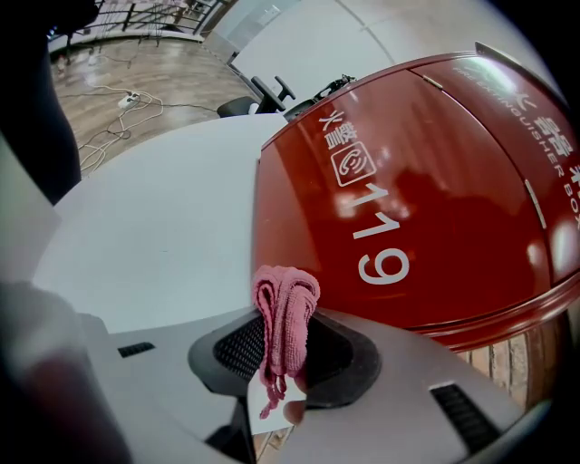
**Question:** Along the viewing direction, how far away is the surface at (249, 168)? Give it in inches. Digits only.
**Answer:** 9.6

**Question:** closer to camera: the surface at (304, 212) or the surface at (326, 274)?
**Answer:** surface at (326, 274)

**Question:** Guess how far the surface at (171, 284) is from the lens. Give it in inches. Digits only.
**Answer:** 4.7

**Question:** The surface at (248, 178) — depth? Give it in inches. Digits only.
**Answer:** 9.3

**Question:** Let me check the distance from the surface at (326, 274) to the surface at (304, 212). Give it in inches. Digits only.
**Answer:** 2.7

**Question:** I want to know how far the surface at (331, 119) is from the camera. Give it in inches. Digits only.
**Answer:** 5.7

